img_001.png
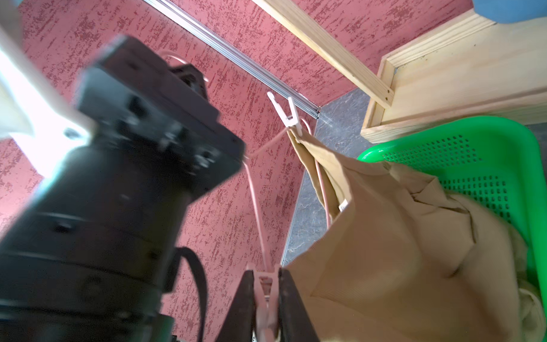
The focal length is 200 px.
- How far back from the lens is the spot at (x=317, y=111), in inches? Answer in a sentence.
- The spot at (x=317, y=111) is at a depth of 36.2 inches.
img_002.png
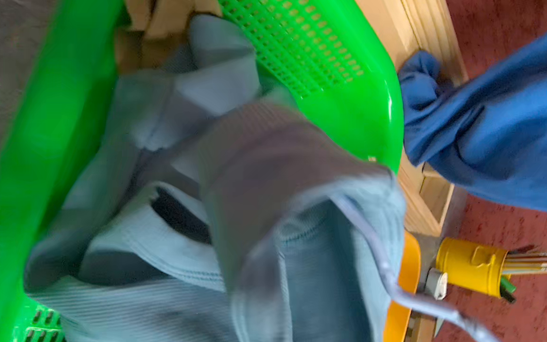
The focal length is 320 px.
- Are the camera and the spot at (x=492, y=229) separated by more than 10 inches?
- yes
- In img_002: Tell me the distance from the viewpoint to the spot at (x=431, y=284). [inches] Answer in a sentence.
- The estimated depth of the spot at (x=431, y=284) from the camera is 24.9 inches.
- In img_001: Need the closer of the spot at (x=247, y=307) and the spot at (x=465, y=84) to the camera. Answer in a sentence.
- Of the spot at (x=247, y=307) and the spot at (x=465, y=84), the lower depth value goes to the spot at (x=247, y=307).
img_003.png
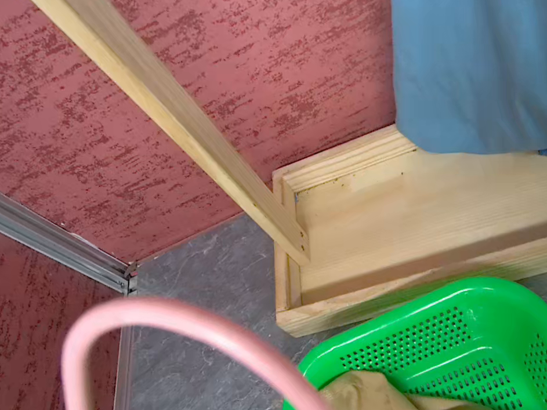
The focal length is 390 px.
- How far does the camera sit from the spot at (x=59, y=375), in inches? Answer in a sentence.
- Measured from the camera, the spot at (x=59, y=375) is 24.4 inches away.
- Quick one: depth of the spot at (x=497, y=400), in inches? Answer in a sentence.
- Measured from the camera, the spot at (x=497, y=400) is 13.9 inches away.
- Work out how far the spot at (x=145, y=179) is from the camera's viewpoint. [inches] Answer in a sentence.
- From where the picture was taken, the spot at (x=145, y=179) is about 25.3 inches away.
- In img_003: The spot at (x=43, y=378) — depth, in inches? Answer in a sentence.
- Looking through the camera, the spot at (x=43, y=378) is about 23.5 inches away.
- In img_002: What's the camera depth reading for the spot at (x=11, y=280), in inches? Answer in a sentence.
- The camera sees the spot at (x=11, y=280) at a depth of 4.3 inches.
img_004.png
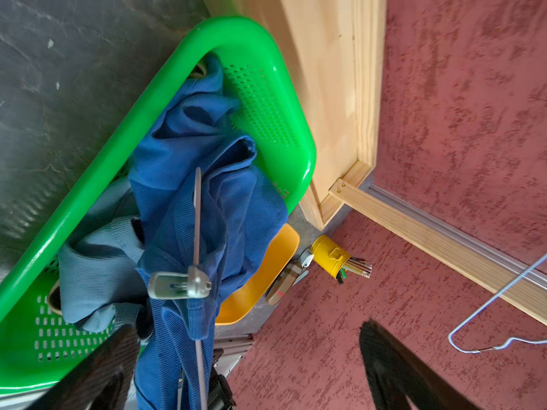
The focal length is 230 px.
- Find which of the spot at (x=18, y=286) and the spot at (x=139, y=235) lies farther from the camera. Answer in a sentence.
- Depth comparison of the spot at (x=18, y=286) and the spot at (x=139, y=235): the farther is the spot at (x=139, y=235).
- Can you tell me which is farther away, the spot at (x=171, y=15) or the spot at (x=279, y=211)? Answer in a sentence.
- Seen from the camera, of the spot at (x=171, y=15) and the spot at (x=279, y=211) the further one is the spot at (x=279, y=211).
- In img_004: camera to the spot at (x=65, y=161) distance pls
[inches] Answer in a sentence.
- In camera coordinates, the spot at (x=65, y=161) has a depth of 8.2 inches.
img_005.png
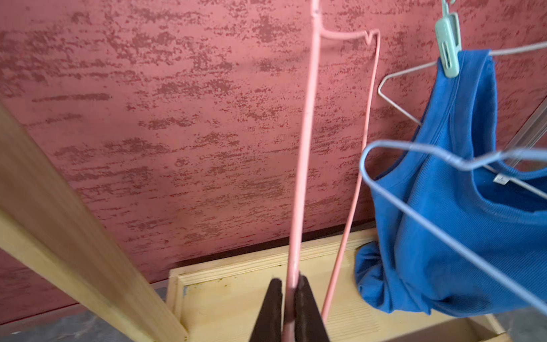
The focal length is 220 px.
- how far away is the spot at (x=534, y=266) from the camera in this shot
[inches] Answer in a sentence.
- In this image, the depth of the spot at (x=534, y=266) is roughly 9.1 inches.
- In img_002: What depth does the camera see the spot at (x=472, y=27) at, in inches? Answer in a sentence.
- The distance from the camera to the spot at (x=472, y=27) is 21.6 inches.
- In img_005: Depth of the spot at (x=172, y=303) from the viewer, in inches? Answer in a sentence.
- The range from the camera to the spot at (x=172, y=303) is 16.4 inches.
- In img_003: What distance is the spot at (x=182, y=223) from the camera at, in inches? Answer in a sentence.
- From where the picture was taken, the spot at (x=182, y=223) is about 28.6 inches away.
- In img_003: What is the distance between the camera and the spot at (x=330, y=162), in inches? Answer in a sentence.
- The spot at (x=330, y=162) appears at a camera distance of 23.1 inches.
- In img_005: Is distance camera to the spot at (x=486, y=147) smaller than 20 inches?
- yes
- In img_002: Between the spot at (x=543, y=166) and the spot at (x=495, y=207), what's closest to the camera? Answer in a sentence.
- Of the spot at (x=543, y=166) and the spot at (x=495, y=207), the camera is closer to the spot at (x=543, y=166).
